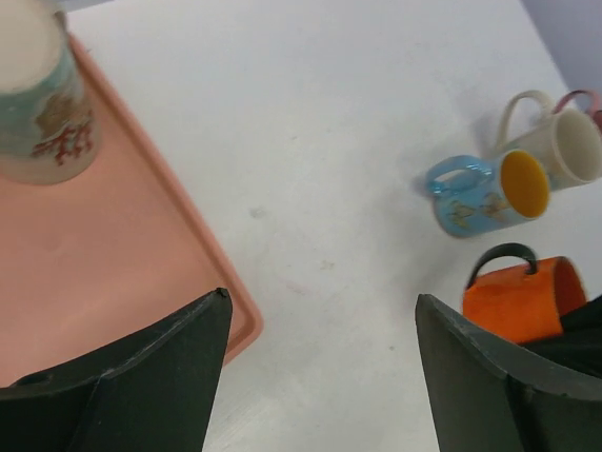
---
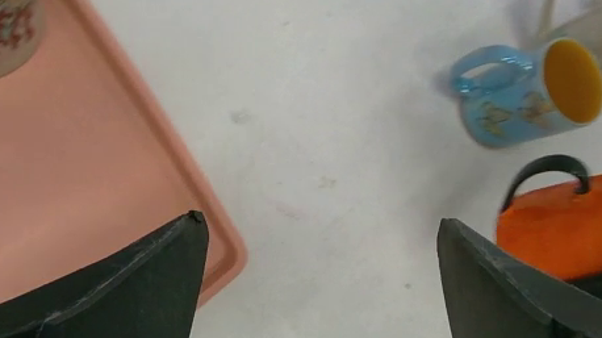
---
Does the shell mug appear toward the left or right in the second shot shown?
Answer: Right.
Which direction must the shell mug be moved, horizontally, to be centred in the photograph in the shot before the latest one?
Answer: Left.
